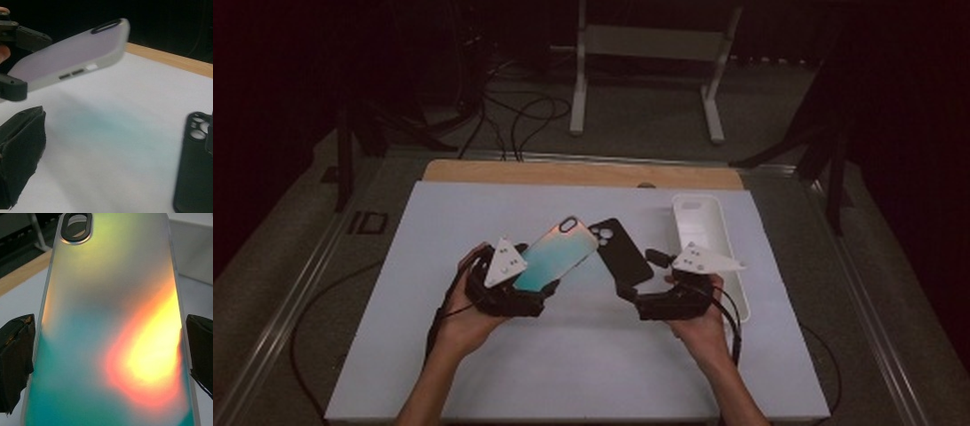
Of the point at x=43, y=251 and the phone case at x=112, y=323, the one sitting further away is the point at x=43, y=251.
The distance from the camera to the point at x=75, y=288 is 11.2 cm.
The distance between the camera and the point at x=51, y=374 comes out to 9.0 cm.
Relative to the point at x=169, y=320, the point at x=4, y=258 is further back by 166.4 cm.
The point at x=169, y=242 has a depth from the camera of 12.6 cm.
